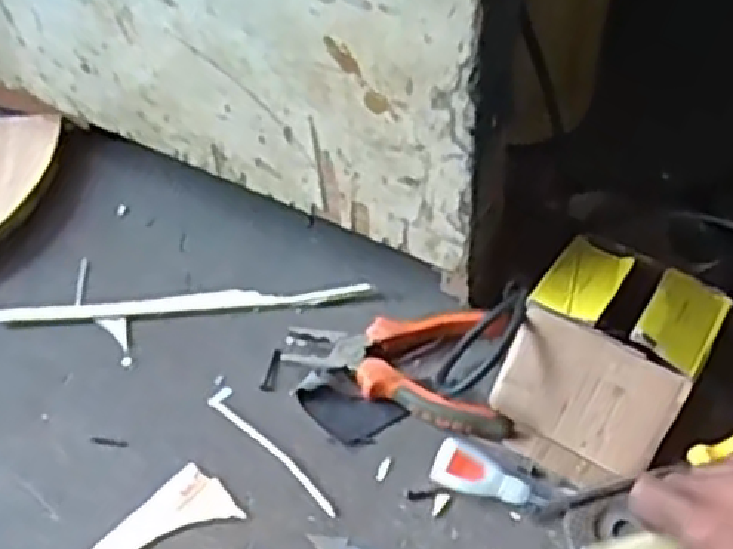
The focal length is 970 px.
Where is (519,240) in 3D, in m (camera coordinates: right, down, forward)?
(0.115, -0.025, 0.735)

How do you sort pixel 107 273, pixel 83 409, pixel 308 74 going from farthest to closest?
pixel 107 273 > pixel 83 409 > pixel 308 74

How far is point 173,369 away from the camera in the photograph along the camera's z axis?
66.7cm

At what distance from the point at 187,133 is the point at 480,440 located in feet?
0.96

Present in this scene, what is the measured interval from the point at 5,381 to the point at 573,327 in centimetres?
38.1

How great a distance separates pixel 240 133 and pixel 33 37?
0.17 m

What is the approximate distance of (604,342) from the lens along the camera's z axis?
61.2 centimetres

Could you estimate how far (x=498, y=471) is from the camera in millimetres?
602

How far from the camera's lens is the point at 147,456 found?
0.63 m

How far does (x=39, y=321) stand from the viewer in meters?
0.69

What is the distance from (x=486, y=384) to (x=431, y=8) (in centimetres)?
26.3

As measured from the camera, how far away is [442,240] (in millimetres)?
632

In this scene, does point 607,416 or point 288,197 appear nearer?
point 607,416

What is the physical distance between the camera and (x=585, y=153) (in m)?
0.76

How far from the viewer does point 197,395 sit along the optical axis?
653mm

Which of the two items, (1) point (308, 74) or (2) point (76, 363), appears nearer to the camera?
(1) point (308, 74)

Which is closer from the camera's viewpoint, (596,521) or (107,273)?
(596,521)

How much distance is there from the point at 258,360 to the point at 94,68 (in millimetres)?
232

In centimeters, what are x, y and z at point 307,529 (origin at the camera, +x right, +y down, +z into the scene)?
(-3.7, 15.8, 59.3)

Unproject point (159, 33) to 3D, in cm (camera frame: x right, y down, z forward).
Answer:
(-12.8, -14.9, 62.8)

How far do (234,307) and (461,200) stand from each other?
0.652 ft

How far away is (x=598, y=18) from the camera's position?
2.486ft

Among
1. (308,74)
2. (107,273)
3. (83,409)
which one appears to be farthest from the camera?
(107,273)
